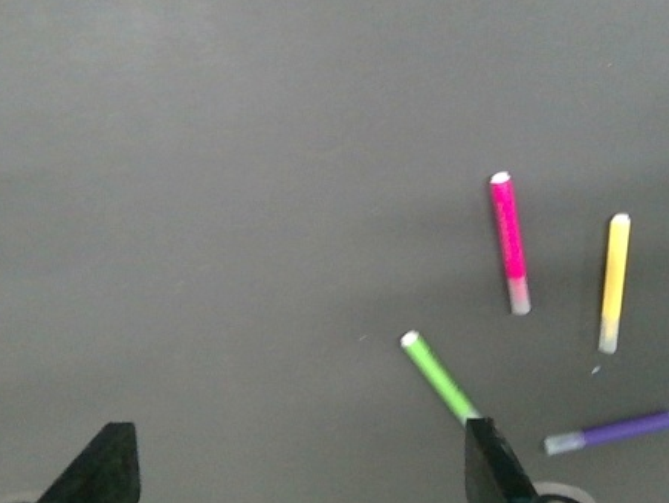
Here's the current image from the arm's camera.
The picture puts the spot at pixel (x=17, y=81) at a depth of 47.7 cm.
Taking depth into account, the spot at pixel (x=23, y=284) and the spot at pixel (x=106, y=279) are 7.6 cm apart.
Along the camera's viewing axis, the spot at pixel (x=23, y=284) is 52.6 cm out.
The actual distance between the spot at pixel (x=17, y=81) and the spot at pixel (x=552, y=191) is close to 47.0 cm.
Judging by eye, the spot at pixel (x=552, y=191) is 51.5 cm from the camera.
